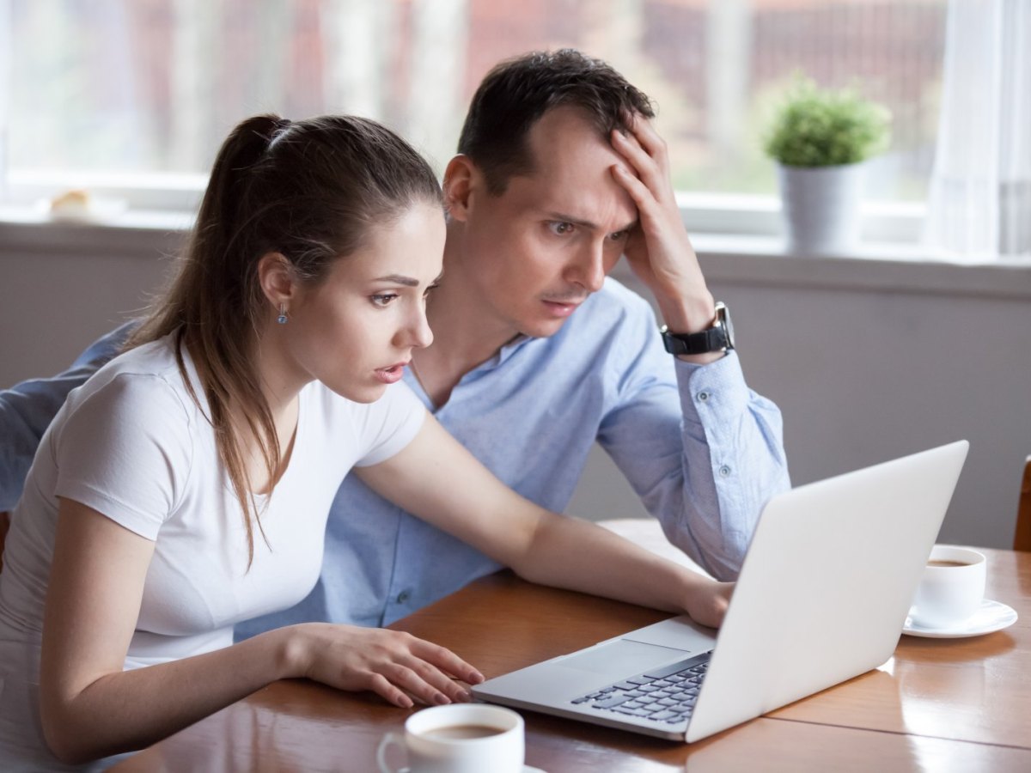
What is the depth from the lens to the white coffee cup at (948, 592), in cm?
301.3
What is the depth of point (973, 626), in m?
3.019
